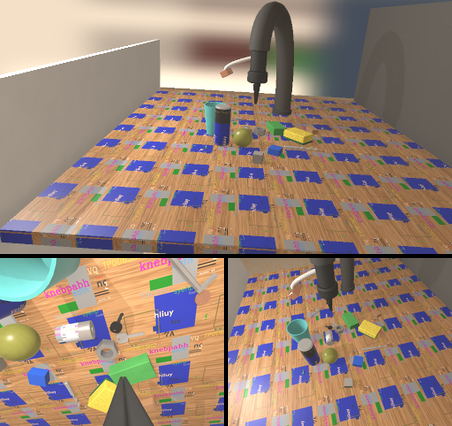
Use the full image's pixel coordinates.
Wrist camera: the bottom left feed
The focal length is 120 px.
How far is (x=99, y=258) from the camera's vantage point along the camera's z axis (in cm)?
16.6

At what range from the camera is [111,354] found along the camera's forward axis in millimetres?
239

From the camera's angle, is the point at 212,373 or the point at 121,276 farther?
the point at 212,373

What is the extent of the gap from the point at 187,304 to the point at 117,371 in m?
0.17

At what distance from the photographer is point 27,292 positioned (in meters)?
0.10

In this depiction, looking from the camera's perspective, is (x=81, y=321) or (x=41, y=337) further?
(x=41, y=337)

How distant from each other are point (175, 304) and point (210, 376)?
211mm

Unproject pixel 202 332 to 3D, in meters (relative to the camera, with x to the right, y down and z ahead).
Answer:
(0.171, -0.017, 0.223)

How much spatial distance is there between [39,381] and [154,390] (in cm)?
28.9

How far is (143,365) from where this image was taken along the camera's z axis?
23.3cm

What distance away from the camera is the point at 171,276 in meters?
0.17

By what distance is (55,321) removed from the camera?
21.8 cm

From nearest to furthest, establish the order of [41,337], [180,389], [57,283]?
[57,283]
[41,337]
[180,389]

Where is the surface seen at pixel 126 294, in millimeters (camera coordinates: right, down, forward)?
(24, -77, 190)

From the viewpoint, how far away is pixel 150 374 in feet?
0.80

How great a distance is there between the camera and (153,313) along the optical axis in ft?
0.68

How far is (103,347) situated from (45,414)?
0.35 meters
